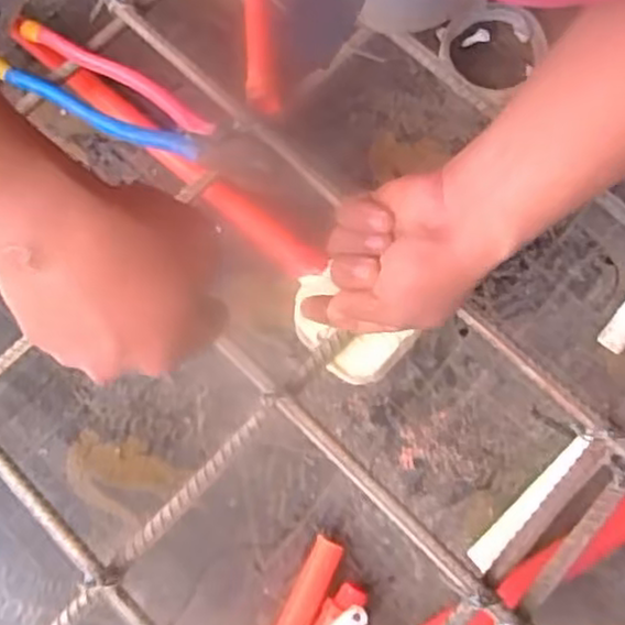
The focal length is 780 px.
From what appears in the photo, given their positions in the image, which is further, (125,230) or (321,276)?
(321,276)

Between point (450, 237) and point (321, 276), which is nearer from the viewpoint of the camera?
point (450, 237)

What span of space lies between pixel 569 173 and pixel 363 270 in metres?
0.143

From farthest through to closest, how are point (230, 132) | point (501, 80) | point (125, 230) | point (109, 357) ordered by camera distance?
point (501, 80) > point (230, 132) > point (109, 357) > point (125, 230)

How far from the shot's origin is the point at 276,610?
23.25 inches

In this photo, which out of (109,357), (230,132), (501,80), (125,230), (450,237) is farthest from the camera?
(501,80)

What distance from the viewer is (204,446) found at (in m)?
0.606

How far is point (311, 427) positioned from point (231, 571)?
0.137 metres

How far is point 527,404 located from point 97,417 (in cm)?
33.1

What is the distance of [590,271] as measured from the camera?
616 mm

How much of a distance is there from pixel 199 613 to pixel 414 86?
45.1 centimetres

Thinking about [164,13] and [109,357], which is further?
[164,13]

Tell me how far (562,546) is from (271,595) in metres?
0.210

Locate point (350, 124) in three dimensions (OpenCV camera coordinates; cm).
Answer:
(3.3, -16.2, 65.5)

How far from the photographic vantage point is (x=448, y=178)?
0.452m

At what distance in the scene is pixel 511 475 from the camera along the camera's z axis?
1.939 feet

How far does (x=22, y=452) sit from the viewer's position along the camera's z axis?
61.1 cm

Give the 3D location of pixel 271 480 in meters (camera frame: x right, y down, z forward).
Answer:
(-0.030, 0.125, 0.604)

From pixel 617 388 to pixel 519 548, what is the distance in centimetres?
15.2

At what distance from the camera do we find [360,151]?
25.63 inches

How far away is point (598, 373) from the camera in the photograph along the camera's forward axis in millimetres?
600

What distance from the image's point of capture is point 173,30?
2.184ft

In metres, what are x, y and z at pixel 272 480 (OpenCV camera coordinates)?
(-0.030, 0.125, 0.604)
